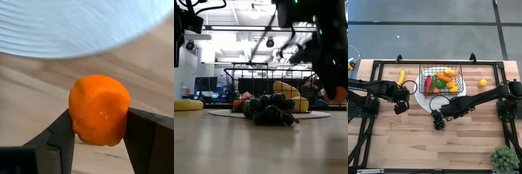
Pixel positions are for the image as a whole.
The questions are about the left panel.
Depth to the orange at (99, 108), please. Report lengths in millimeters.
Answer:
The camera is separated from the orange at (99, 108) by 86 millimeters.
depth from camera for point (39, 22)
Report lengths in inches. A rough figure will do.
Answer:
The depth of point (39, 22) is 6 inches.
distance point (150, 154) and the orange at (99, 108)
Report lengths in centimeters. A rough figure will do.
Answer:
A string stretched from point (150, 154) to the orange at (99, 108) would measure 3 centimeters.
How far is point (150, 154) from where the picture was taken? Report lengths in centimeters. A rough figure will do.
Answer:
Point (150, 154) has a depth from the camera of 7 centimeters.
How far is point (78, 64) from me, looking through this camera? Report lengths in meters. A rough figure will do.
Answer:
The camera is separated from point (78, 64) by 0.17 meters.
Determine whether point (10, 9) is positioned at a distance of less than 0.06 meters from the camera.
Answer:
Nope.
